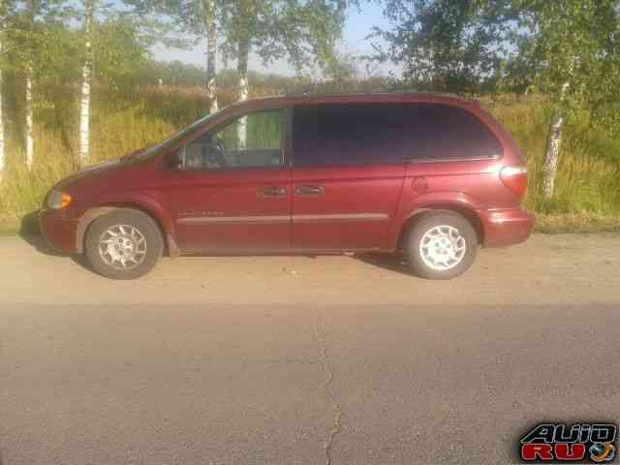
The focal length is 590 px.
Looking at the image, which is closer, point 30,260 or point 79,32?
point 30,260

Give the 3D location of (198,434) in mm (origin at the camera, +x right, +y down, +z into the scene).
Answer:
(-629, 1136, 3299)

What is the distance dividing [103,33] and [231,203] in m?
5.28

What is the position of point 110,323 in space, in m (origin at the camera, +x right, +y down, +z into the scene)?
(-1.68, 0.76, 4.95)

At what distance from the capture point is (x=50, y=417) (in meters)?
3.48

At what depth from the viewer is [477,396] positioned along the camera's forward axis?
3721 millimetres

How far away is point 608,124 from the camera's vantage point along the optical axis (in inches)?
361

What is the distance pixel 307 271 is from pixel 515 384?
116 inches

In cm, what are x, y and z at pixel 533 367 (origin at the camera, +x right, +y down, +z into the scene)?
(157, 95, 414)

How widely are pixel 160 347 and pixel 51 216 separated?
2.62 metres

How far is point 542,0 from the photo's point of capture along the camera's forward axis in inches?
323

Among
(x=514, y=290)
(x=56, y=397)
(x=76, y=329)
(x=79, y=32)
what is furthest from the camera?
(x=79, y=32)

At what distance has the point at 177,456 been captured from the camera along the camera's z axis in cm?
309

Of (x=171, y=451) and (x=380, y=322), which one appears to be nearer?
(x=171, y=451)

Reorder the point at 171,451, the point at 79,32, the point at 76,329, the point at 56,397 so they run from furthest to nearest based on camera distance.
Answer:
the point at 79,32, the point at 76,329, the point at 56,397, the point at 171,451

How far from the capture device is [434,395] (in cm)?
374

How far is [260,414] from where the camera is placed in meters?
3.52

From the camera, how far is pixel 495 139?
609 cm

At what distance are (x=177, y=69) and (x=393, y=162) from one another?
56.0ft

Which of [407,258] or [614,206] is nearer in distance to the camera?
[407,258]

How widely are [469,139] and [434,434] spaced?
3616mm

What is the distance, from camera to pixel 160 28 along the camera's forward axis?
982 centimetres

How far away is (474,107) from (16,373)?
4.90m
